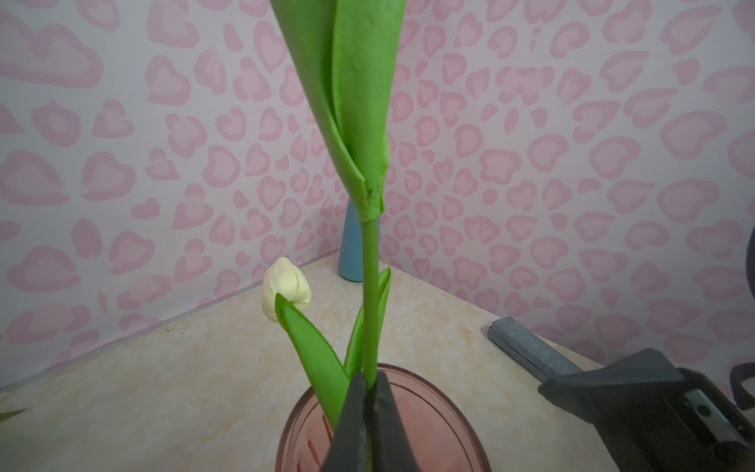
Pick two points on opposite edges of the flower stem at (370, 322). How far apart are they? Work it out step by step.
Actual size ≈ 5.3 cm
Edge pixels: (370, 220), (371, 388)
Apparent size = √((371 − 370)² + (388 − 220)²) = 168 px
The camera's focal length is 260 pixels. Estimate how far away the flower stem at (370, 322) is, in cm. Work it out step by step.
Distance from the camera = focal length × actual size / apparent size = 260 × 5.3 / 168 = 8.2 cm
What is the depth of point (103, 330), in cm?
41.6
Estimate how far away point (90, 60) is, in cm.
33.0
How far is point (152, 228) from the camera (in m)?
0.43
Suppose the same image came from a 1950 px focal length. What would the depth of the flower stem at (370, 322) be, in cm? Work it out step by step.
Distance from the camera = focal length × actual size / apparent size = 1950 × 5.3 / 168 = 61.5 cm
